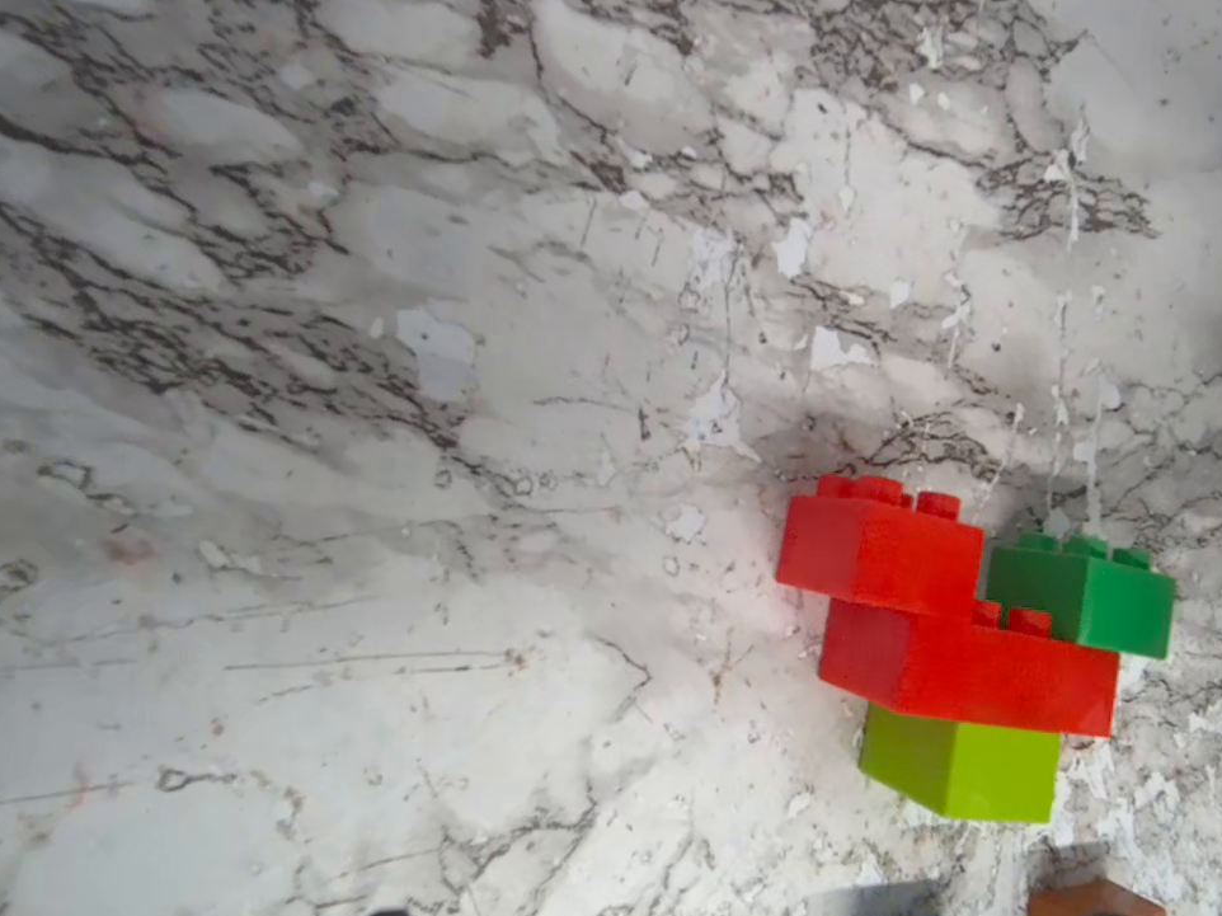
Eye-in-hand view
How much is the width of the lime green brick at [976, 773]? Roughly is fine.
2 centimetres.
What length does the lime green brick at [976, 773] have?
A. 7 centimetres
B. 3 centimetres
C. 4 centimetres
C
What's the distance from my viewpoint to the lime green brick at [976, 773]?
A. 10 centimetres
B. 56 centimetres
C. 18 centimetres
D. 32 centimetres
C
